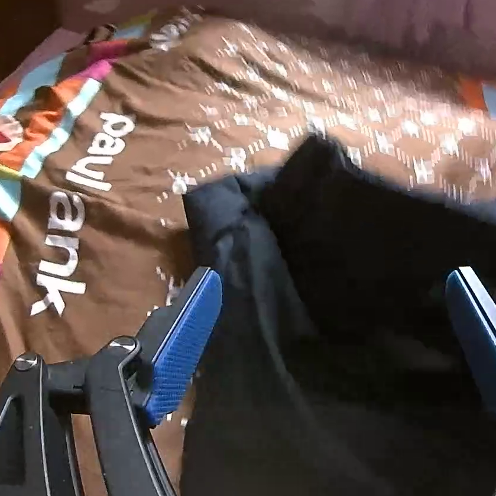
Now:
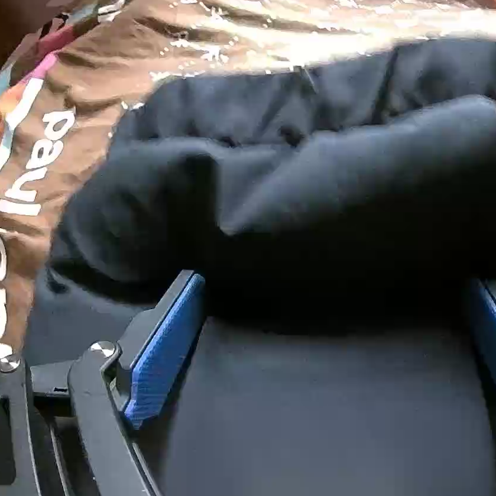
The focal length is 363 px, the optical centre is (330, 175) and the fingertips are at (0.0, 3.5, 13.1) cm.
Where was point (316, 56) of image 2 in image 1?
[329, 126]
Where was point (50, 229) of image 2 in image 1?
[128, 203]
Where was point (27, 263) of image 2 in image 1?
[112, 222]
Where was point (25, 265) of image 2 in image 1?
[108, 223]
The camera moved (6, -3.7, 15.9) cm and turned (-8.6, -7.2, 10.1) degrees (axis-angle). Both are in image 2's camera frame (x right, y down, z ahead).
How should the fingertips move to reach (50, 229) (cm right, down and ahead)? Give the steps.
Same point in image 1: (128, 203)
Lens distortion: too large to triangulate
Estimated depth ≈ 24.1 cm
Right of the camera ≈ -24.1 cm
Down from the camera ≈ 4.7 cm
From the fingertips = (right, down, depth) - fingertips = (-24.1, 4.7, 24.1) - (0.0, 3.5, 13.1) = (-24.1, 1.2, 11.0) cm
Would the fingertips close on that exact spot? no
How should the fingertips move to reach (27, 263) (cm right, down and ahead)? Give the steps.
Same point in image 1: (112, 222)
Lens distortion: too large to triangulate
Estimated depth ≈ 20.9 cm
Right of the camera ≈ -24.4 cm
Down from the camera ≈ 7.1 cm
From the fingertips = (right, down, depth) - fingertips = (-24.4, 7.1, 20.9) - (0.0, 3.5, 13.1) = (-24.4, 3.6, 7.8) cm
Would the fingertips close on that exact spot? no
